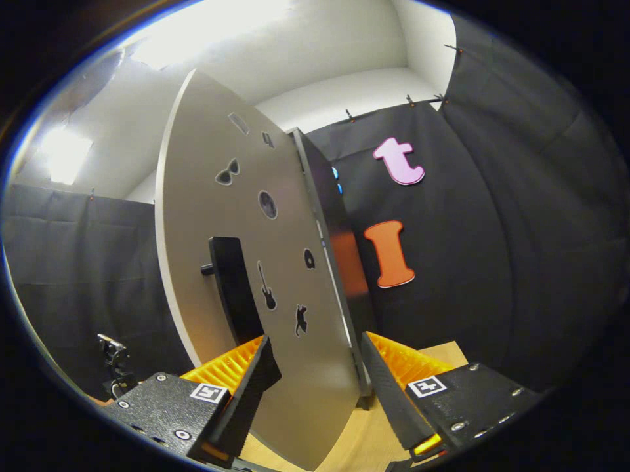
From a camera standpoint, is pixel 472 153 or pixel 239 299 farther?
pixel 472 153

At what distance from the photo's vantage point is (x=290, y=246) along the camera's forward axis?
0.972 ft

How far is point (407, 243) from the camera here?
0.74m

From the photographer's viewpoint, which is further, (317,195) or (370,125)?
(370,125)

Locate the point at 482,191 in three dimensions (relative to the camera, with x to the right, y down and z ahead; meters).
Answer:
(0.682, -0.213, 0.639)

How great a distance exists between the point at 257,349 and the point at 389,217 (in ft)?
2.50

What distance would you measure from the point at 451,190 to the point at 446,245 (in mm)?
253

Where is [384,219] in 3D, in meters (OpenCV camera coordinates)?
(0.273, -0.075, 0.787)

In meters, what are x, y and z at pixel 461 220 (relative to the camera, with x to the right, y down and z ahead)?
(0.570, -0.072, 0.673)

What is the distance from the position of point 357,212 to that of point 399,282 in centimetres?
35.8

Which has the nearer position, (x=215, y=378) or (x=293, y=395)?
(x=215, y=378)

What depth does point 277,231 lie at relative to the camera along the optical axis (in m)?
0.28

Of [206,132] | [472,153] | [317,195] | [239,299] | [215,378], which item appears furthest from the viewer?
[472,153]

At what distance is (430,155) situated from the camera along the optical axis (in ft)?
2.46

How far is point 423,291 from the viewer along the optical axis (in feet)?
2.30

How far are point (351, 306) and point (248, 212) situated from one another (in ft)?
1.02

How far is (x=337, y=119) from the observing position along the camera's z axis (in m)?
1.01

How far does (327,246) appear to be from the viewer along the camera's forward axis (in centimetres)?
41.8

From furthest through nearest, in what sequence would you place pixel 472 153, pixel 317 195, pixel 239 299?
pixel 472 153
pixel 317 195
pixel 239 299

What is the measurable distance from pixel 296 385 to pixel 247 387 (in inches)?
6.38

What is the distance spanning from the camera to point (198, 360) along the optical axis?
105 millimetres

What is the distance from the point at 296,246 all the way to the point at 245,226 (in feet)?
0.38

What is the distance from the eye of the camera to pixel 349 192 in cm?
85.1
